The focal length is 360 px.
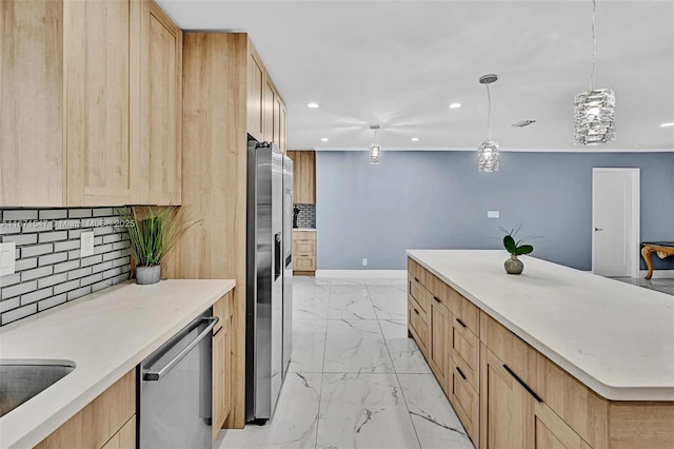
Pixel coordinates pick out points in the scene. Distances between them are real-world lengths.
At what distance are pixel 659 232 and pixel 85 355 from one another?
8.90 meters

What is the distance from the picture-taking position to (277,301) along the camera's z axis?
2377 mm

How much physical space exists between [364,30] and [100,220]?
1.80 meters

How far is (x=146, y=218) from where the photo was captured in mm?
2096

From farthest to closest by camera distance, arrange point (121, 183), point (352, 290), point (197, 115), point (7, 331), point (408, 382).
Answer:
point (352, 290) > point (408, 382) > point (197, 115) > point (121, 183) > point (7, 331)

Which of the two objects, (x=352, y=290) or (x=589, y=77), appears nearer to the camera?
(x=589, y=77)

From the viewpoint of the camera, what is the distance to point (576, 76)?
2.88 metres

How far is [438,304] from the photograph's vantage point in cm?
258

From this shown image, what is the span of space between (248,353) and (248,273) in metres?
0.47

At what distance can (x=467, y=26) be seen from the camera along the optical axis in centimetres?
210

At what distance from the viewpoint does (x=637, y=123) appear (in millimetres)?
4598

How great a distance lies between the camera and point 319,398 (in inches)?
97.3

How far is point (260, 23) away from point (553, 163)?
6.40 metres

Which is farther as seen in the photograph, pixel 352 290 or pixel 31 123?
pixel 352 290

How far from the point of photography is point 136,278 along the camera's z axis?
2023 millimetres

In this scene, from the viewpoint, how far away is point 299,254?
675cm

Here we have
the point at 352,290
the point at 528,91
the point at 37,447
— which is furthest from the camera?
the point at 352,290

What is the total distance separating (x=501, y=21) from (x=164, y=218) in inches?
86.0

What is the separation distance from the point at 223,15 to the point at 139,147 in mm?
870

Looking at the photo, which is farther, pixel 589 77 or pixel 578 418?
pixel 589 77

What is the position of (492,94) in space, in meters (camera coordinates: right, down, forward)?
(1.42, -1.19, 3.33)

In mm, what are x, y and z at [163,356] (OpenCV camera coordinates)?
(-609, 465, 1279)

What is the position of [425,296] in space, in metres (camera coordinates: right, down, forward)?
(0.73, 0.59, 2.97)
